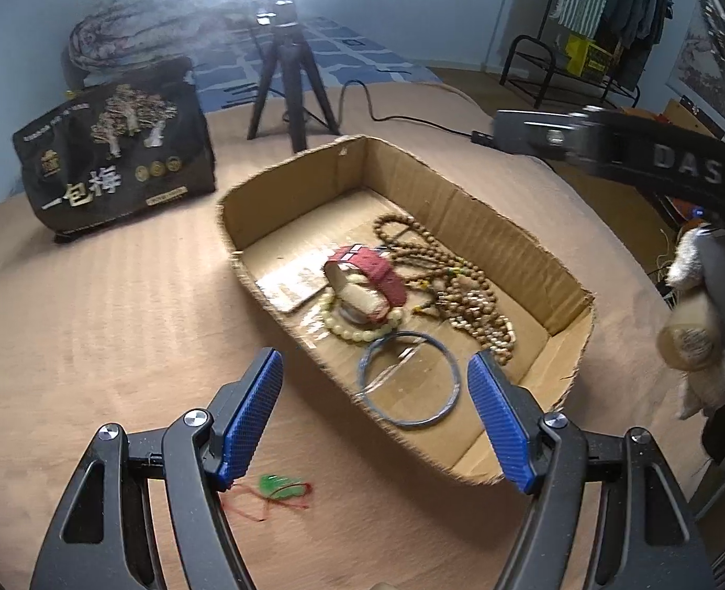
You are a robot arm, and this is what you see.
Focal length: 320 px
Can you tell how far the spot at (418, 474) is from the camera?
[A] 0.114 m
[B] 0.188 m
B
How far off is the spot at (468, 23) from the spot at (570, 105)?
[A] 0.864 m
[B] 1.334 m
A
Is the spot at (570, 105) in excess of 1 m from the lens?
[A] Yes
[B] No
A
does the camera sit more than 0.09 m from the spot at (503, 525)
[A] Yes
[B] No
A
